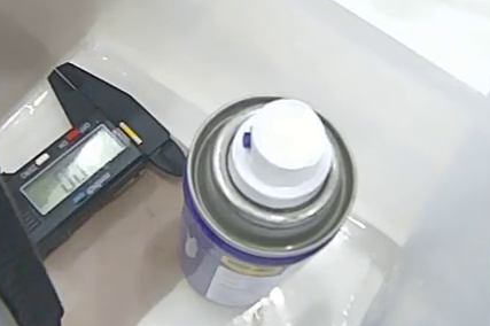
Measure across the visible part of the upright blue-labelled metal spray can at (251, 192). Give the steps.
Real span ≈ 4.1 cm
Endpoints: (201, 130), (307, 260)
Span in the image = √((307 − 201)² + (260 − 130)²) = 168 px
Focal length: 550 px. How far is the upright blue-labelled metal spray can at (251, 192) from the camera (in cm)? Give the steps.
Distance = focal length × real span ÷ span in the image = 550 × 4.1 ÷ 168 = 13.4 cm
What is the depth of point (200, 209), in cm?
13.1
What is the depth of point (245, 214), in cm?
12.7
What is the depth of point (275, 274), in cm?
15.6
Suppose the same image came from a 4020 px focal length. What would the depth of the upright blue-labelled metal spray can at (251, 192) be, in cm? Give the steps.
Distance = focal length × real span ÷ span in the image = 4020 × 4.1 ÷ 168 = 98.1 cm
